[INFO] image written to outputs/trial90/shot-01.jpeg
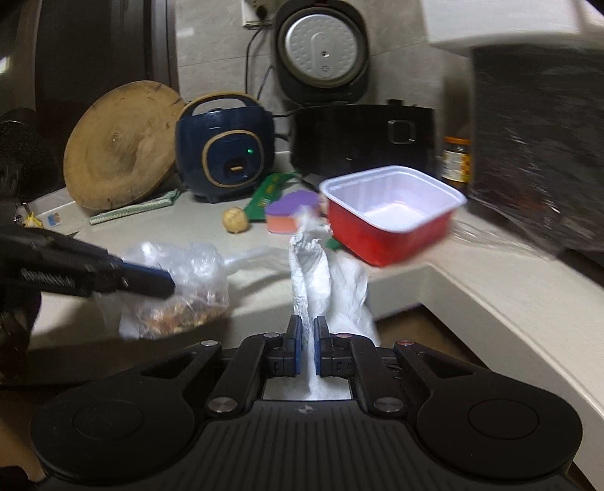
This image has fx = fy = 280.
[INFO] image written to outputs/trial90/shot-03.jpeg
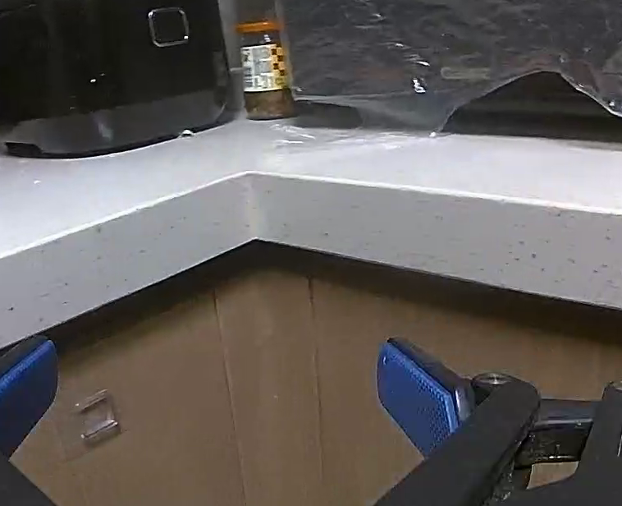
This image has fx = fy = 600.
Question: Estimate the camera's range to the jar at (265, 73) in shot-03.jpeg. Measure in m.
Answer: About 0.736 metres

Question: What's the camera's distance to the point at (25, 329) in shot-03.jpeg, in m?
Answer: About 0.351 metres

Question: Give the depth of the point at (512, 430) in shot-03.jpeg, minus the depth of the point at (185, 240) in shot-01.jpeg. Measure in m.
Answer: -0.329 metres

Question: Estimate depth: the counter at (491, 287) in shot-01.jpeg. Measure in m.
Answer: About 0.238 metres

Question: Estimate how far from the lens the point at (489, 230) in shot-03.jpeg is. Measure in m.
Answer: About 0.368 metres

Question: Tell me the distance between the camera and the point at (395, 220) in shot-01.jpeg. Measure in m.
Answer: About 0.387 metres

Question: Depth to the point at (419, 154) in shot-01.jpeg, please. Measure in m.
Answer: About 0.469 metres

